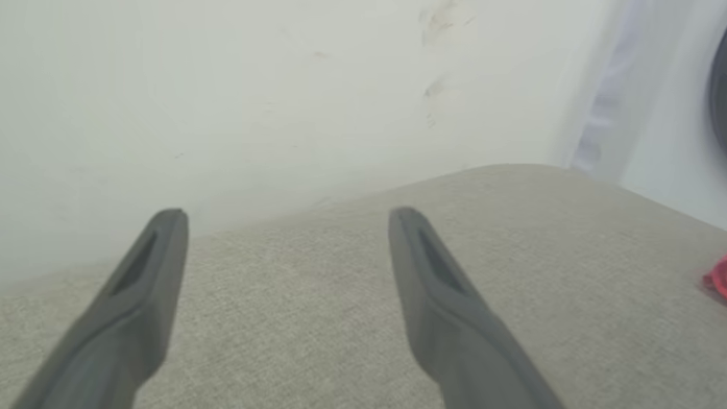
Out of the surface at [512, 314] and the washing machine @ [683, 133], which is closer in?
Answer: The surface at [512, 314].
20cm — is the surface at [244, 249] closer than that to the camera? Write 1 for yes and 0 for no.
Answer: 0
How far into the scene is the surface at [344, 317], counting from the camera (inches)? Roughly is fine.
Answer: 10in.
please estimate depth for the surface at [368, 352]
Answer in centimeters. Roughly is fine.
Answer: 24cm.
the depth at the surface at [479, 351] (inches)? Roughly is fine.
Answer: 3in.
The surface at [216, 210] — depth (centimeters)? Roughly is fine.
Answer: 54cm.
